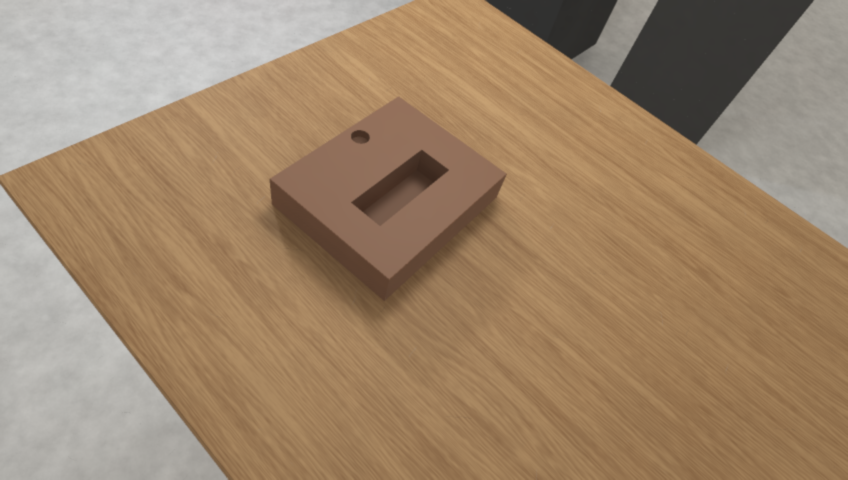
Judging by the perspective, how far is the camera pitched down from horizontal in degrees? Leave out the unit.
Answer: 54
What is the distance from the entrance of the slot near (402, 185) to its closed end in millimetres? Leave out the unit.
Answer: 33
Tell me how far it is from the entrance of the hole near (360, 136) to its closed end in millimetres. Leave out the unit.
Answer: 10
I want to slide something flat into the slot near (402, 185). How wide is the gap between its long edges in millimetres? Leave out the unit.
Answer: 39
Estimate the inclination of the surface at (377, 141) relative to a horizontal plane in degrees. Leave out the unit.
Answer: 0
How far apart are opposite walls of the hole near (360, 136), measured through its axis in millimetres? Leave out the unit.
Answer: 20
